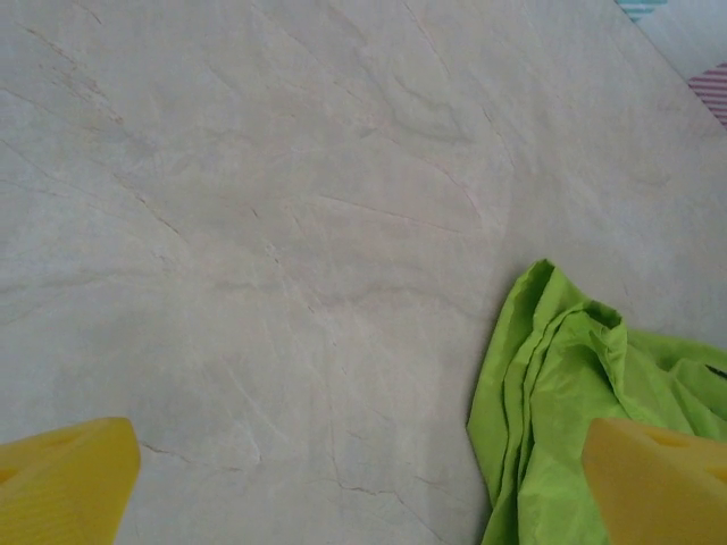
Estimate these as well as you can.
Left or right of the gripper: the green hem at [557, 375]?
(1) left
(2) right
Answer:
(2) right
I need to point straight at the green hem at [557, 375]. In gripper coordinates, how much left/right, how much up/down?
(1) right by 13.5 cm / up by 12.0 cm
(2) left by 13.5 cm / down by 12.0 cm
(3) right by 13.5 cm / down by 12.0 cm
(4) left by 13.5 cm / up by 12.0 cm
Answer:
(3) right by 13.5 cm / down by 12.0 cm
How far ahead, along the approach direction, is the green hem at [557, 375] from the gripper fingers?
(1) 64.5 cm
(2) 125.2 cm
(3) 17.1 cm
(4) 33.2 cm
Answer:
(3) 17.1 cm
